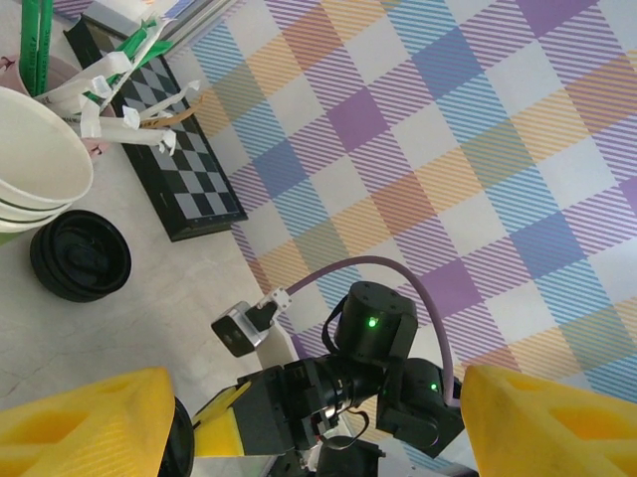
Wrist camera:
1. Report the depth value at the point at 46,250.
[a] 85.9 cm
[b] 135.1 cm
[c] 54.7 cm
[d] 34.8 cm
d
2. The point at 378,225 is how far from the camera?
[a] 36.8 cm
[b] 72.9 cm
b
3. The point at 447,35 or the point at 261,221, which one's closer?
[a] the point at 447,35
[b] the point at 261,221
a
4. Which is the far one, the point at 570,225 or the point at 85,457?
[a] the point at 85,457
[b] the point at 570,225
b
5. I'd like to know the distance between the point at 85,457 and the point at 378,225.
[a] 40.2 cm
[b] 118.2 cm
[c] 69.0 cm
[d] 202.7 cm
c
6. Estimate how far from the lens the point at 582,122 is.
[a] 30.5 cm
[b] 61.3 cm
[c] 15.2 cm
b
